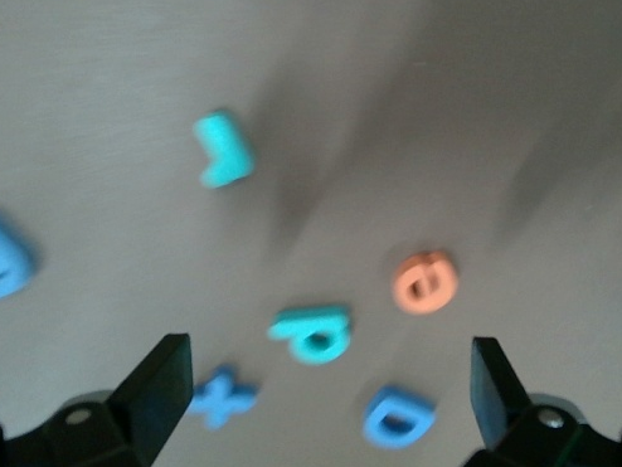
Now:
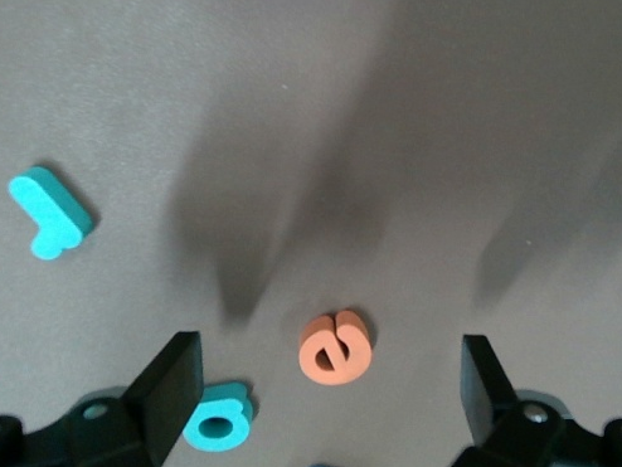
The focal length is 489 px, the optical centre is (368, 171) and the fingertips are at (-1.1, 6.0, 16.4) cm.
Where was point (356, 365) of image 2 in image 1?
[442, 296]
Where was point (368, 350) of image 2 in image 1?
[453, 283]
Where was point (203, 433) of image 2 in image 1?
[308, 346]
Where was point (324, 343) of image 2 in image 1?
[418, 276]
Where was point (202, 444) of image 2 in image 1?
[306, 355]
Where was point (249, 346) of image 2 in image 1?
[354, 275]
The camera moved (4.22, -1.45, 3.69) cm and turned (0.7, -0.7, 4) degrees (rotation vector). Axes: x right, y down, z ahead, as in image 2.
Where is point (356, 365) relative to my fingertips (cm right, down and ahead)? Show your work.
Same point in image 1: (442, 296)
Lens distortion: small
Corrected for the turn = (442, 296) rotated by (-0.7, 0.7, -4) degrees = (457, 297)
Shift in x = 457 - 356 = 101 px
Pixels from centre = 457 - 368 = 89 px
Depth = (focal length * move right - pixels from centre * move ahead) / shift = (489 * 4.22 - 89 * 3.69) / 101 = (2063.58 - 328.41) / 101 = 1735.17 / 101 = 17.2 cm
Right of the camera = (x - centre x) * depth / focal length = (356 - 368) * 17.2 / 489 = -0.4 cm
Down from the camera = (y - centre y) * depth / focal length = (365 - 171) * 17.2 / 489 = 6.8 cm
From the fingertips = (right, down, depth) - fingertips = (-0.4, 6.8, 17.2) - (-1.1, 6.0, 16.4) = (0.7, 0.8, 0.8) cm
Between the fingers? maybe
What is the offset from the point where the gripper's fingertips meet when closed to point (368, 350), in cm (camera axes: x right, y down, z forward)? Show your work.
Same point in image 1: (453, 283)
Lens distortion: small
Corrected for the turn = (453, 283) rotated by (-0.7, 0.7, -4) degrees = (467, 283)
Shift in x = 467 - 368 = 99 px
Pixels from centre = 467 - 368 = 99 px
Depth = (focal length * move right - pixels from centre * move ahead) / shift = (489 * 4.22 - 99 * 3.69) / 99 = (2063.58 - 365.31) / 99 = 1698.27 / 99 = 17.2 cm
Right of the camera = (x - centre x) * depth / focal length = (368 - 368) * 17.2 / 489 = 0.0 cm
Down from the camera = (y - centre y) * depth / focal length = (350 - 171) * 17.2 / 489 = 6.3 cm
From the fingertips = (right, down, depth) - fingertips = (0.0, 6.3, 17.2) - (-1.1, 6.0, 16.4) = (1.1, 0.3, 0.8) cm
Between the fingers? maybe
